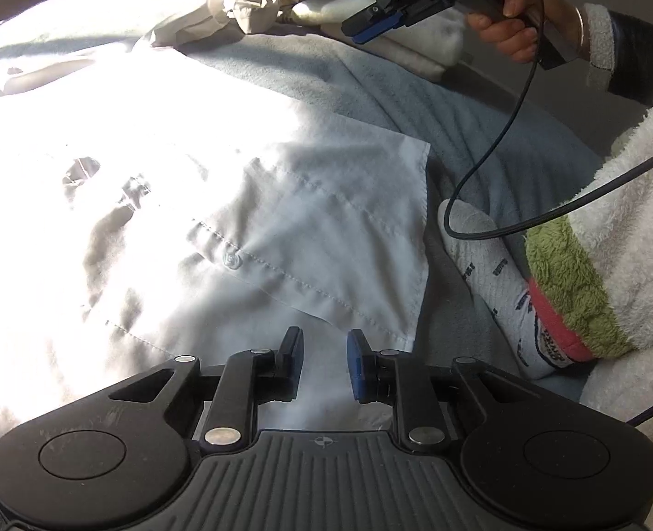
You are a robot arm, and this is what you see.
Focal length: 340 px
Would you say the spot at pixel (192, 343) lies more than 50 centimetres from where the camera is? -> no
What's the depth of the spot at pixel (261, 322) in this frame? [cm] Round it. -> 21
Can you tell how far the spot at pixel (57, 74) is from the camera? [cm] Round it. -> 27
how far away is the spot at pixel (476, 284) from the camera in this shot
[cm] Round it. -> 32
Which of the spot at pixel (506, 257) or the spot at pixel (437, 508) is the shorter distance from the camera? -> spot at pixel (437, 508)
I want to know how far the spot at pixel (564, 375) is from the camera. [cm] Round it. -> 28
